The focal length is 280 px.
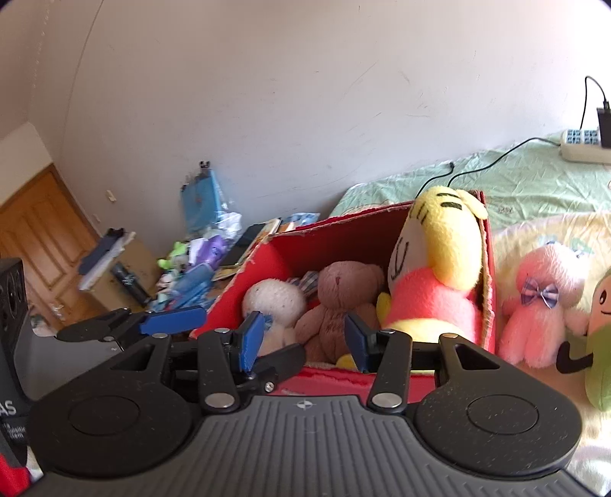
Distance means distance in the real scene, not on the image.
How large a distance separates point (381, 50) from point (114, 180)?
148.2 centimetres

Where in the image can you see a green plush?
[600, 337]

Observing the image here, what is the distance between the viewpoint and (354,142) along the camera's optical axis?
0.682 meters

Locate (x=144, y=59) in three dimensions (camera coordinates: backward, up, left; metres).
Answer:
(-0.719, 0.663, 0.569)

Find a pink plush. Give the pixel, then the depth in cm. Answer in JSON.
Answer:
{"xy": [542, 302], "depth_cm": 18.4}

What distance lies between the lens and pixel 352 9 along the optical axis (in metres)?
0.451

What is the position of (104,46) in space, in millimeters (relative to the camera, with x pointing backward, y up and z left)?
(-720, 831, 833)

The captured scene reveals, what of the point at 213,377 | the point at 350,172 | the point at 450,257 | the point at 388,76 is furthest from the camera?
the point at 350,172

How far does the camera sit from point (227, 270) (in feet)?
2.278

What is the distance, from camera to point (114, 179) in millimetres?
1300

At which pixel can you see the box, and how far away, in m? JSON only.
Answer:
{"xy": [344, 226], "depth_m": 0.336}

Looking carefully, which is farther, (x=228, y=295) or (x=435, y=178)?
(x=435, y=178)

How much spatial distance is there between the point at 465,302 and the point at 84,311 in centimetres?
264.8

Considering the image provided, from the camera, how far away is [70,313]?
172.4cm

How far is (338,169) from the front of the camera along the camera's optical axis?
752 mm

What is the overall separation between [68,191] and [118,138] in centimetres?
144.7

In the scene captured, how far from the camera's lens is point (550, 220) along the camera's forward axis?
28.8 centimetres

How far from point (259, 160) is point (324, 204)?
0.787 ft

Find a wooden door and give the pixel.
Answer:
(38, 229)

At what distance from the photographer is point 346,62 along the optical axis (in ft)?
1.800

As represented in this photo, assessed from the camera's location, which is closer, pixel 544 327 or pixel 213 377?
pixel 213 377
